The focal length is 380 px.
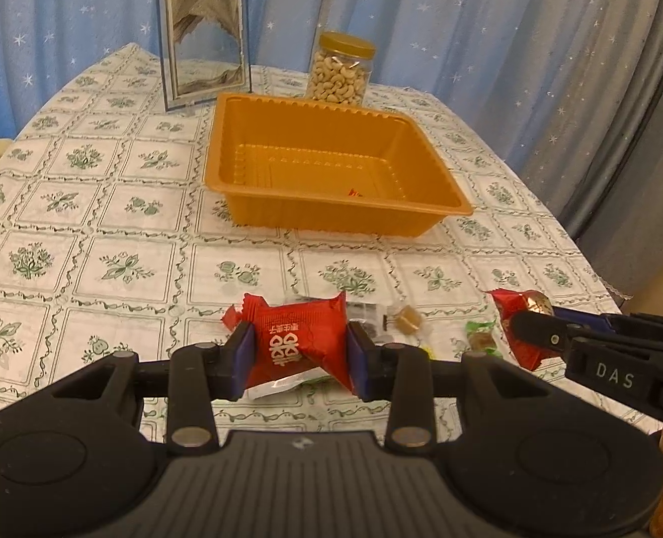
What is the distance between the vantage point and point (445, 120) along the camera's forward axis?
0.71 m

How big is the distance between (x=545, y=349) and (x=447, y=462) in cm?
16.5

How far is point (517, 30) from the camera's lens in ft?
2.67

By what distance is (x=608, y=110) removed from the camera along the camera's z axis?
0.98m

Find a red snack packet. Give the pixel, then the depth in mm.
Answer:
[299,340], 142 mm

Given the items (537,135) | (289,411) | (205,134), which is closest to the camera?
(289,411)

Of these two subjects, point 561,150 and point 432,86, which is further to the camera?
point 561,150

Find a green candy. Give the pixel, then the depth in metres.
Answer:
(480, 339), 0.318 metres

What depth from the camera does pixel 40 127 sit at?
0.38 metres

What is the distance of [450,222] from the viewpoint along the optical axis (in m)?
0.46

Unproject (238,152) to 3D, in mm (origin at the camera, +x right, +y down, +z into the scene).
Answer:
(-116, -146, 446)

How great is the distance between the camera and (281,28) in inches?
27.07

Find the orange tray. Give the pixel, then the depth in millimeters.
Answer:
(337, 217), 362 millimeters

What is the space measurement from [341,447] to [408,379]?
31 millimetres

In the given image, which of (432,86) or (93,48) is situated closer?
(93,48)

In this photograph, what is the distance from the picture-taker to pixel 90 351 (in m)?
0.23

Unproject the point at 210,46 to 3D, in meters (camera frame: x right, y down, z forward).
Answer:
(-0.181, -0.337, 0.476)

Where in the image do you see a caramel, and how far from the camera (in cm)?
(405, 319), 31.7 cm

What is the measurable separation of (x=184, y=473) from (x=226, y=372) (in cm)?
4.7

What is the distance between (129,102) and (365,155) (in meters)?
0.38

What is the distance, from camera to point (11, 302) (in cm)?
22.6
